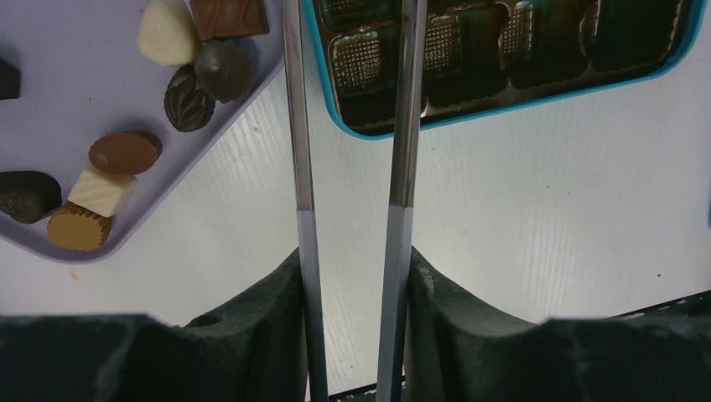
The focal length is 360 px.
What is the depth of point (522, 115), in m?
0.24
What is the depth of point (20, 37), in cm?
17.9
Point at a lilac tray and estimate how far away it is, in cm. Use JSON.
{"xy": [95, 85], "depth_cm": 19.3}
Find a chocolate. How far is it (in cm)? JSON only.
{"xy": [189, 104], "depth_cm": 19.1}
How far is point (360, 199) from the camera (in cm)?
25.4
